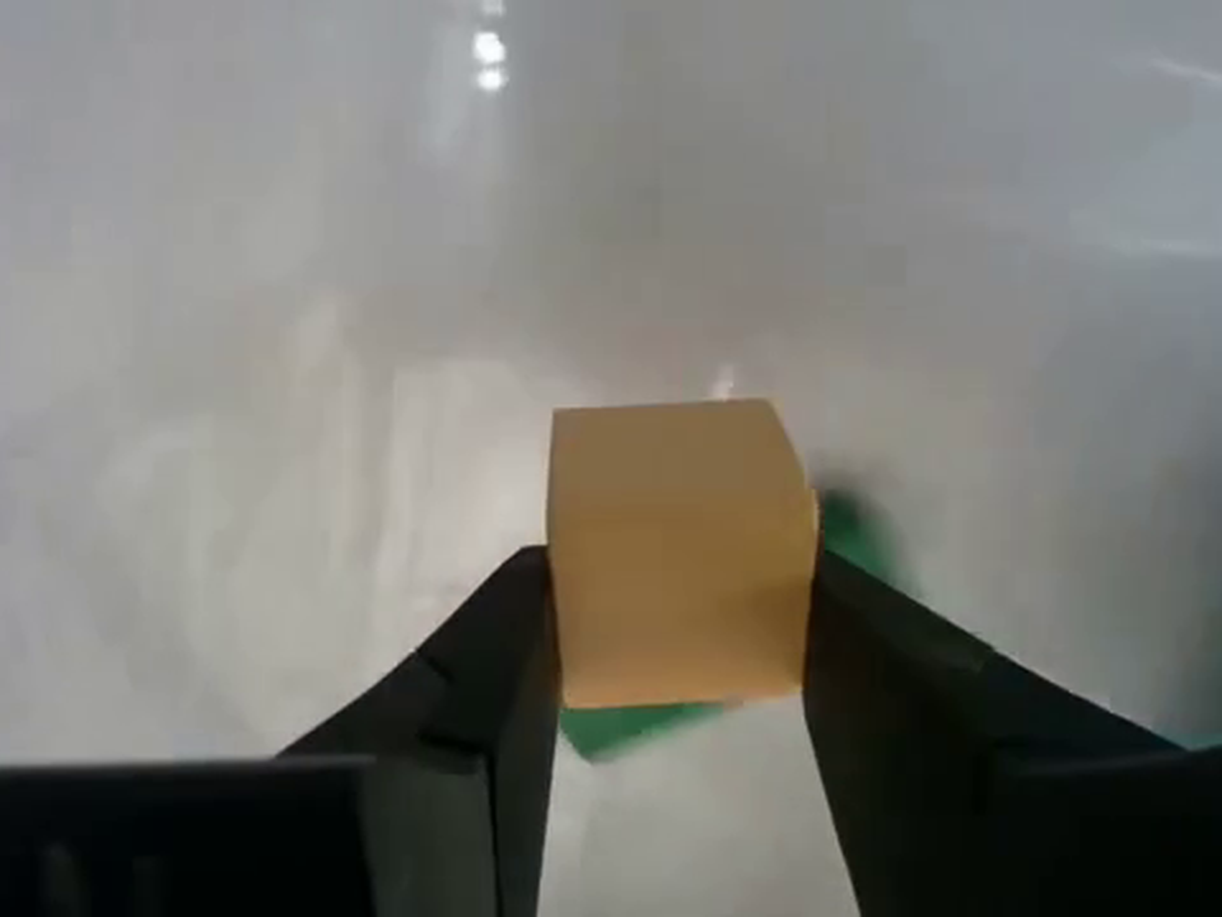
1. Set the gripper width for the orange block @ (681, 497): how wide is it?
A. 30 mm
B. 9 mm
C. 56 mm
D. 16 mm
A
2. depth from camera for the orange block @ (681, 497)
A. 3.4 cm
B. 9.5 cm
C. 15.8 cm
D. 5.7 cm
B
